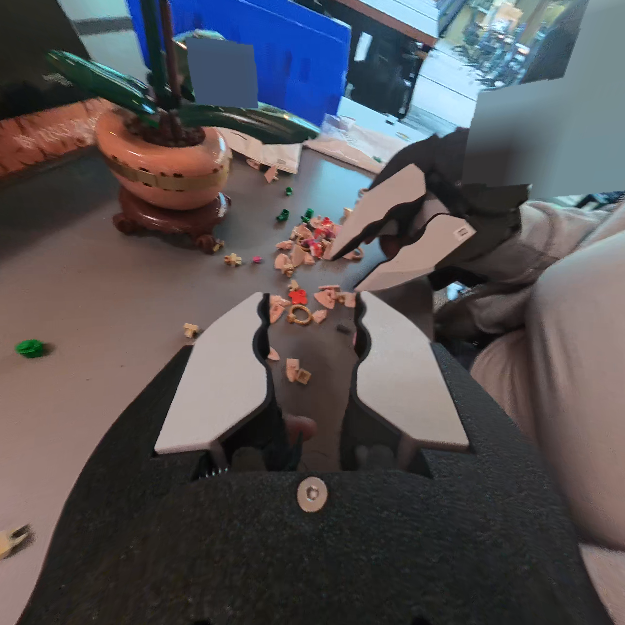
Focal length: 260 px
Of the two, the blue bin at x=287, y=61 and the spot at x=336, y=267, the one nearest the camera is the spot at x=336, y=267.
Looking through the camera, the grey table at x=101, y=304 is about 6.7 inches away.
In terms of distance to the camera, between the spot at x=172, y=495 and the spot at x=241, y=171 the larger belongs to the spot at x=241, y=171.
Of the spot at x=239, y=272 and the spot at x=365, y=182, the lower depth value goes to the spot at x=239, y=272.
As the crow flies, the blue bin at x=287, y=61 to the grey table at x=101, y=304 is 15.2 inches.
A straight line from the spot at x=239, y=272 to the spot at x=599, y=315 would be 10.3 inches long.
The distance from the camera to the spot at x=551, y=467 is 7.2 inches.
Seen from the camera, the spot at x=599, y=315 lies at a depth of 7.1 inches.
